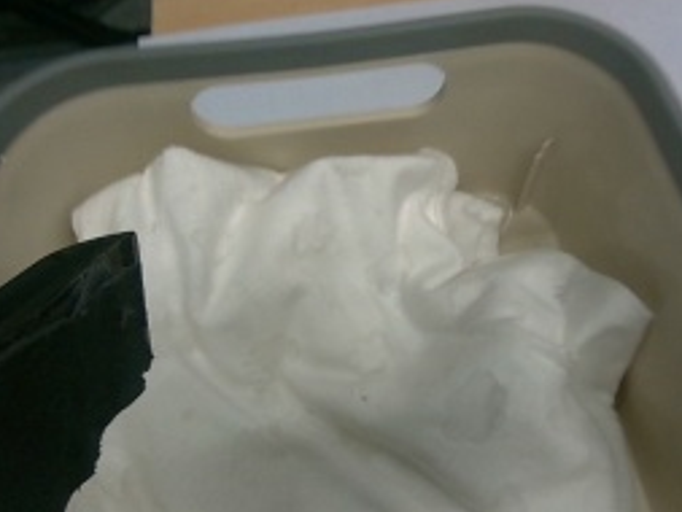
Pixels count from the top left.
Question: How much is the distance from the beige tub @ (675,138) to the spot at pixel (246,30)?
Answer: Best guess: 22.3 cm.

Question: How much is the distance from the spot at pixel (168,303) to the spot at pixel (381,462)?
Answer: Best guess: 8.1 cm.

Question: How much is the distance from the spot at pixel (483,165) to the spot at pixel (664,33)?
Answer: Best guess: 14.0 cm.

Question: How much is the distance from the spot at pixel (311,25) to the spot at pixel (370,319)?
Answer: Best guess: 17.9 cm.

